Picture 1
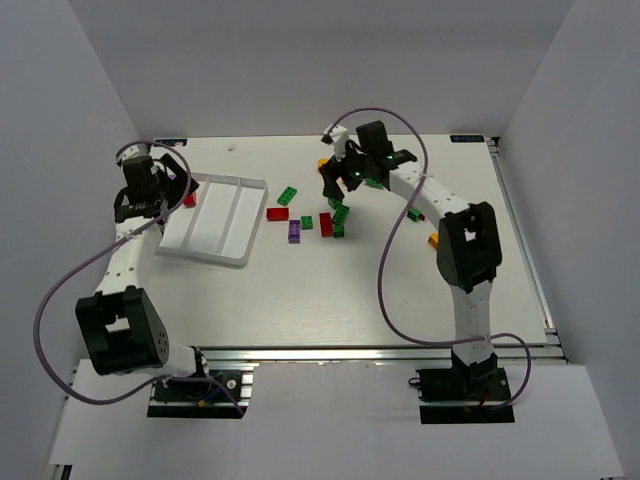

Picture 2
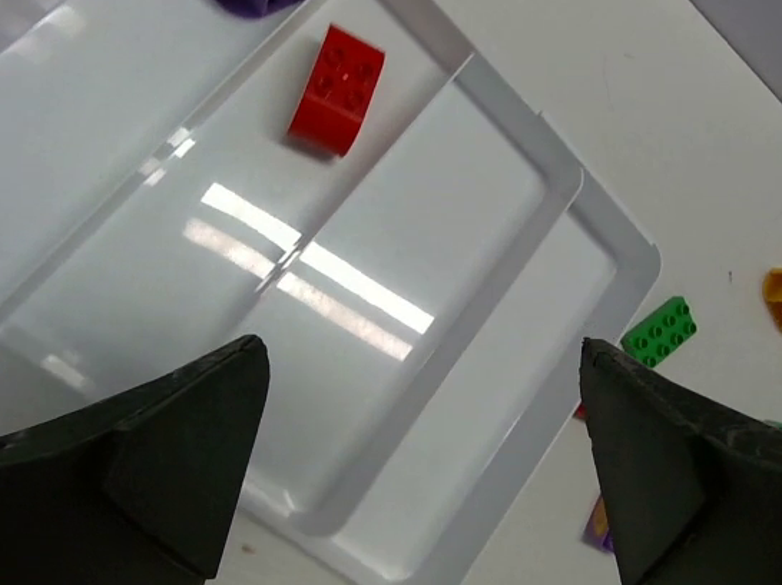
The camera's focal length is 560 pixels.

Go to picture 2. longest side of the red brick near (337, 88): 6 cm
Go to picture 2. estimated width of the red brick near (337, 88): 3 cm
